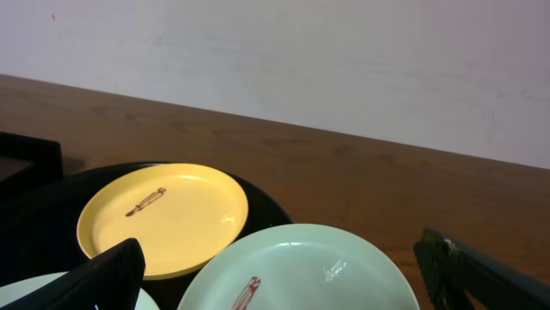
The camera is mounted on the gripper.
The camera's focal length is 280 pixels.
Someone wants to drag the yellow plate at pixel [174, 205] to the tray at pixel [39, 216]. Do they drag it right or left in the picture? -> Left
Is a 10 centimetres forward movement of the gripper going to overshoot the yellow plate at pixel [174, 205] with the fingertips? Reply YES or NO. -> NO
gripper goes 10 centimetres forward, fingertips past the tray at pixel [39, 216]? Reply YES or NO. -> NO
